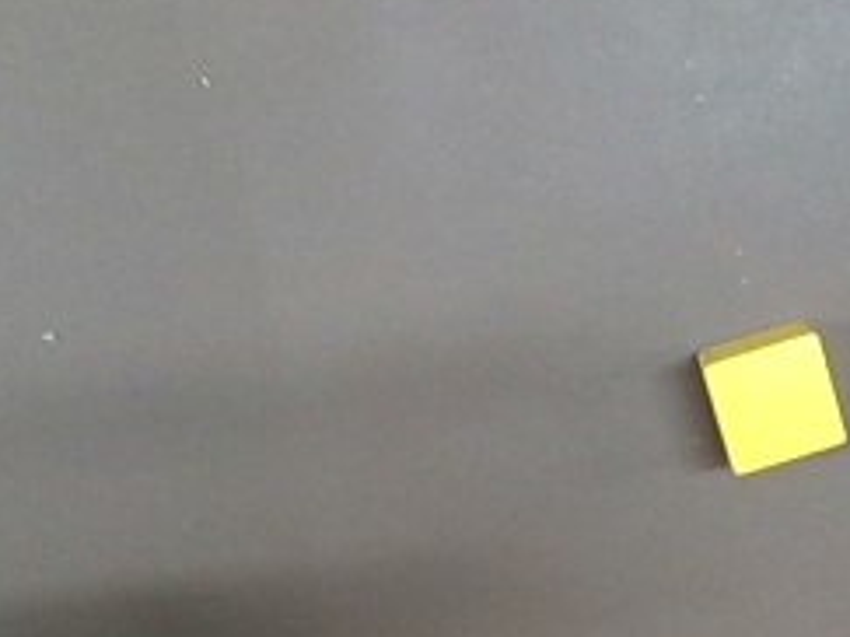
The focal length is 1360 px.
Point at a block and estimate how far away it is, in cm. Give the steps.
Location: (767, 383)
Endpoints: (753, 333), (793, 460)
Span in pixels = √((793 - 753)² + (460 - 333)²) = 133 px
True span ≈ 5.6 cm
Depth = focal length × true span / span in pixels = 1360 × 5.6 / 133 = 57.3 cm
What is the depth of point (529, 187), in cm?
59.1
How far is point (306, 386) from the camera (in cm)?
61.3
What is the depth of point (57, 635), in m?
0.64
